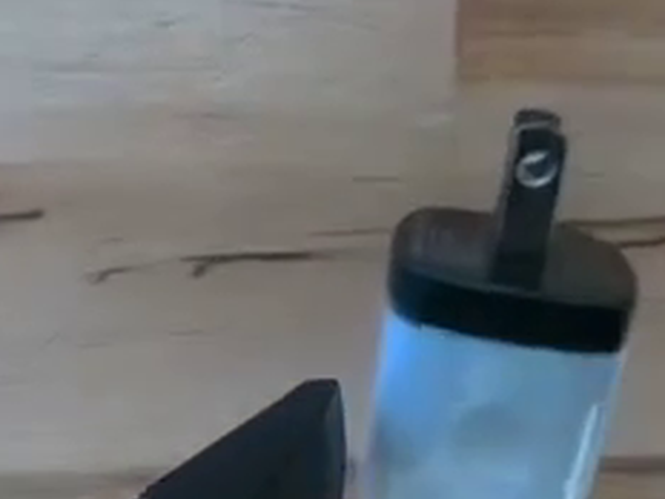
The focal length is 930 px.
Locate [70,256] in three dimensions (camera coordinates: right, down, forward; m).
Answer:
(-0.036, 0.001, 0.135)

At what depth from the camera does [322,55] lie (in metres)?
0.124

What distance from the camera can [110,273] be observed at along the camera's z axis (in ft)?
0.445

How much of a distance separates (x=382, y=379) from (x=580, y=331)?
0.079 ft

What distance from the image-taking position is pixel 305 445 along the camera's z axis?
0.087 m

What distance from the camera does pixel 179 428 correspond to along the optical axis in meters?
0.143

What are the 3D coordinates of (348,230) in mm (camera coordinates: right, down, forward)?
(3, -3, 131)

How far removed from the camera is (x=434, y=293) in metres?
0.105

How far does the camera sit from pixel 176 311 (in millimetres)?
137

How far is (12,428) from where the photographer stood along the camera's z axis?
144mm

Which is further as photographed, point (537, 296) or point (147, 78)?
point (147, 78)

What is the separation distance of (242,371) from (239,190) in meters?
0.027

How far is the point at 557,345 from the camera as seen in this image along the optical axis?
103 mm

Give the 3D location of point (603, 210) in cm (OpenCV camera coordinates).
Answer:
(3.8, -0.5, 12.8)

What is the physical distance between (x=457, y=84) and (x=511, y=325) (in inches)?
1.47

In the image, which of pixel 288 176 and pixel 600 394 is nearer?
pixel 600 394

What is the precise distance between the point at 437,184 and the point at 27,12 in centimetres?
5.8

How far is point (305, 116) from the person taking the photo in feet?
0.416

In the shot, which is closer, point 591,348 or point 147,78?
point 591,348

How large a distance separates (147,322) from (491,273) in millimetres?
55

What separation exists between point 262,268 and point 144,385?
0.083 ft
